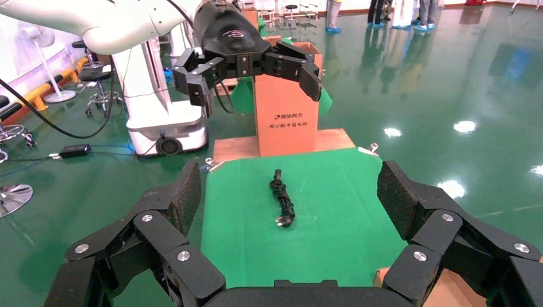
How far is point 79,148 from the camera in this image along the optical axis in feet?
6.997

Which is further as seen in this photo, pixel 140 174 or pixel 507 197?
pixel 140 174

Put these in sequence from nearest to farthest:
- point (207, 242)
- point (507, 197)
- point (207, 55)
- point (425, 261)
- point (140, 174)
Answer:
point (425, 261)
point (207, 55)
point (207, 242)
point (507, 197)
point (140, 174)

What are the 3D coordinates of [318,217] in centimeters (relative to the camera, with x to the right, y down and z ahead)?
(11.8, 15.9, 72.7)

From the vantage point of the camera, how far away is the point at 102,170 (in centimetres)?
196.2

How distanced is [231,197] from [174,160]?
139.3cm

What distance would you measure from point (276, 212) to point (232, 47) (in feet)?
1.452

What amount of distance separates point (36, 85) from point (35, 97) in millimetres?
284

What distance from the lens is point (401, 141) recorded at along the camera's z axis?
1.850 m

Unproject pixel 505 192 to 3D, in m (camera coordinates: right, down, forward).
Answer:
(1.217, 0.187, 1.448)

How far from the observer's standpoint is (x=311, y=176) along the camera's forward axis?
870 mm

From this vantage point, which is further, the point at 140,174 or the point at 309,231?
the point at 140,174

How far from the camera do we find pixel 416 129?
77.17 inches

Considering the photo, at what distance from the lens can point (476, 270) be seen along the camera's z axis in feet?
0.312

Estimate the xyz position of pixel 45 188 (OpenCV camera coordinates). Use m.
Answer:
(-1.502, 0.214, 1.820)

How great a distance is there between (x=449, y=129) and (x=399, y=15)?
299.2 cm

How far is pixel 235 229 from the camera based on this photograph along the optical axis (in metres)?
0.699

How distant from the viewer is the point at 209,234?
2.253 feet

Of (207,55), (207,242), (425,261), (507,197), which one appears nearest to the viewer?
(425,261)

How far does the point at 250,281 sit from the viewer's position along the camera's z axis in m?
0.584

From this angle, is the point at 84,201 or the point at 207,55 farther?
the point at 84,201

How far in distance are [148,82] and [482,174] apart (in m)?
2.100

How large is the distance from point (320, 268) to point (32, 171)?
2.316 m
